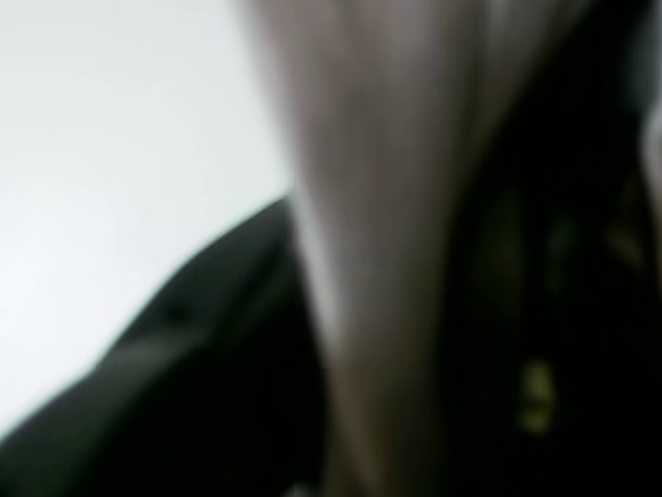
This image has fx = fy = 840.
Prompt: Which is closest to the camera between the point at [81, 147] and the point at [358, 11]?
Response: the point at [358, 11]

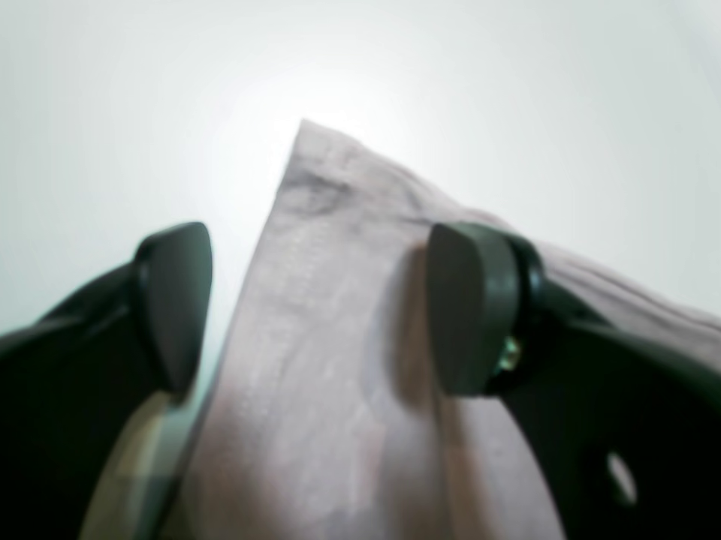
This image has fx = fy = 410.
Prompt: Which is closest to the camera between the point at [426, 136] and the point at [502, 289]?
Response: the point at [502, 289]

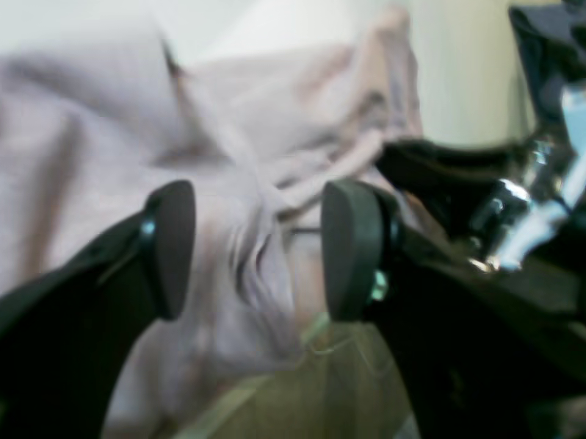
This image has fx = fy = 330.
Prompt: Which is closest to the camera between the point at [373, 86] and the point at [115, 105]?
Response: the point at [115, 105]

